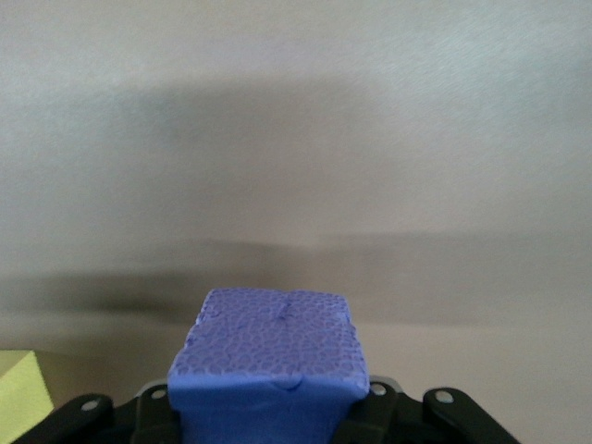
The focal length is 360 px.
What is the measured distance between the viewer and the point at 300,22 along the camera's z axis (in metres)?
0.182

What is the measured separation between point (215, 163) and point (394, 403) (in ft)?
0.520

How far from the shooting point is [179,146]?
0.210 metres

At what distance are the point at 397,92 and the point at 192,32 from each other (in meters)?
0.113

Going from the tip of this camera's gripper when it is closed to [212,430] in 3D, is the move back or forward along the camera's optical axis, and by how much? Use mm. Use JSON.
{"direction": "back", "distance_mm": 55}

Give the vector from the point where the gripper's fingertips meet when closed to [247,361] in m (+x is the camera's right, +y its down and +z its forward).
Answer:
(-0.005, -0.018, -0.055)

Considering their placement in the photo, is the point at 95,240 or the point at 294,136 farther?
the point at 95,240

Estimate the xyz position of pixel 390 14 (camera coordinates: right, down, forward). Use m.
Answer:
(0.046, -0.104, 0.177)

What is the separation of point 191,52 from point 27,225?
162mm

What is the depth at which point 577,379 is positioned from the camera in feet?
0.794

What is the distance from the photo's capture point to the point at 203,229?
0.227 m

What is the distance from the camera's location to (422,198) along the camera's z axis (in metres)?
0.208

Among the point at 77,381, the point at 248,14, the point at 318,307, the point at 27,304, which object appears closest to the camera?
the point at 318,307

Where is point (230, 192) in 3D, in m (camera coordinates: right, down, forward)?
(-0.041, -0.019, 0.217)

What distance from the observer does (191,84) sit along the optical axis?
19.7 centimetres

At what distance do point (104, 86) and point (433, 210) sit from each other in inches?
7.96

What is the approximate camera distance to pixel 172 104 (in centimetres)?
20.2

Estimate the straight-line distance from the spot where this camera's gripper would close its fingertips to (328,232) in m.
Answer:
0.084

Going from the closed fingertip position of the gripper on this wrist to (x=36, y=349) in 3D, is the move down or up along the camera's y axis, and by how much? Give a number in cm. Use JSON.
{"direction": "down", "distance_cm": 3.8}

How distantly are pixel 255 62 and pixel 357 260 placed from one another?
130mm

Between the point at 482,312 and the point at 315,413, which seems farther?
the point at 482,312

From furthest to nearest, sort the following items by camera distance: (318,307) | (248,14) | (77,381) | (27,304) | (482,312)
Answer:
1. (77,381)
2. (27,304)
3. (482,312)
4. (248,14)
5. (318,307)

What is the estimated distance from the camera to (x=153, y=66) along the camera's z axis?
0.196 meters

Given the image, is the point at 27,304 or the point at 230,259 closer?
the point at 230,259

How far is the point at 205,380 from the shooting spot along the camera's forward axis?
103 millimetres

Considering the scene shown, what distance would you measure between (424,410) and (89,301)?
0.783 ft

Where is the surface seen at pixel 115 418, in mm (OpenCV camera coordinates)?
(-56, 59, 108)
